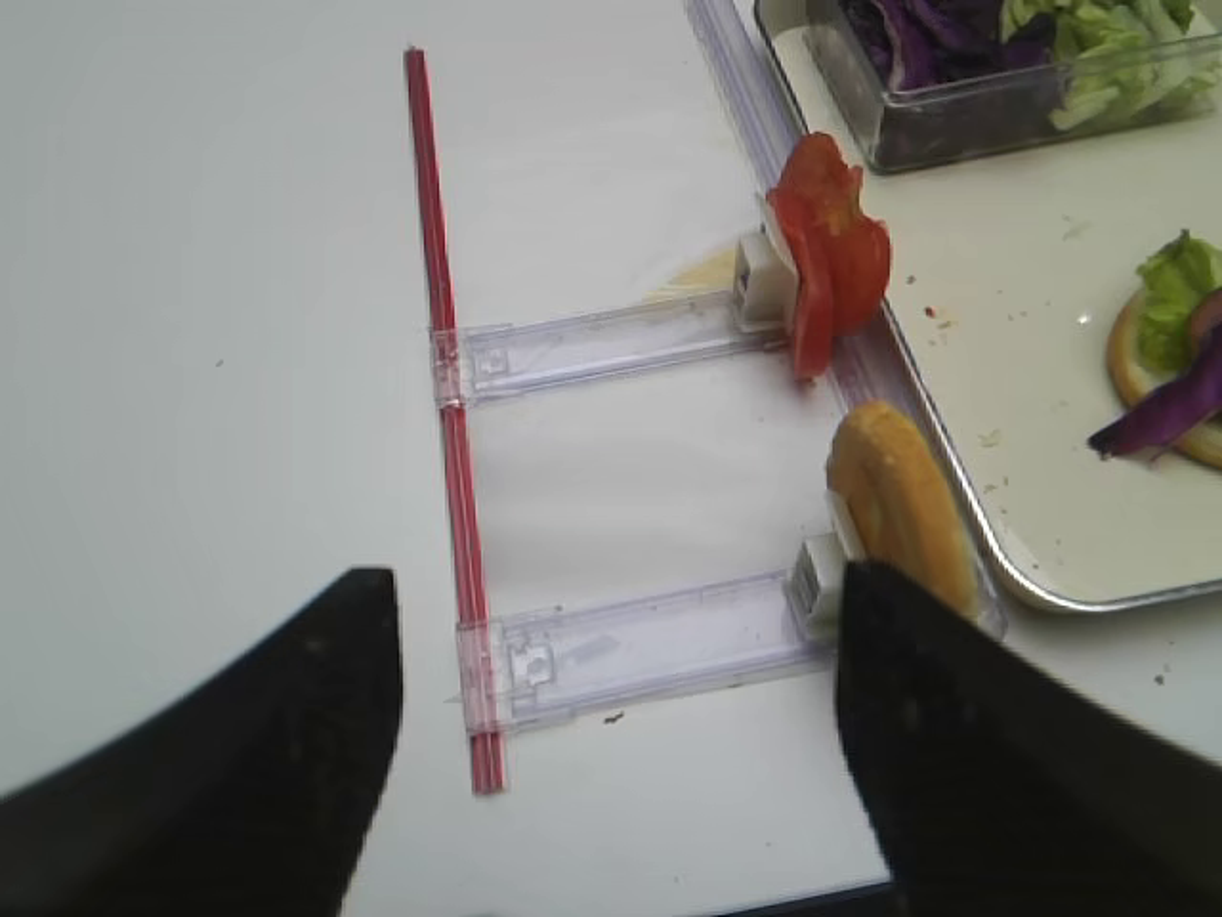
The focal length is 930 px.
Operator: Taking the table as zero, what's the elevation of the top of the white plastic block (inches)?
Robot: about 2.1 in
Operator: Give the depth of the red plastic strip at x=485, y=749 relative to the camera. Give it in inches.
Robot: about 12.5 in
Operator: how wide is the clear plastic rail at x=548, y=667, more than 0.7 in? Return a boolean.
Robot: true
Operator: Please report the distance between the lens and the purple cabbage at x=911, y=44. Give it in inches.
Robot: about 18.3 in
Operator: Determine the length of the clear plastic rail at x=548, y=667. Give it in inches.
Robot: about 4.7 in
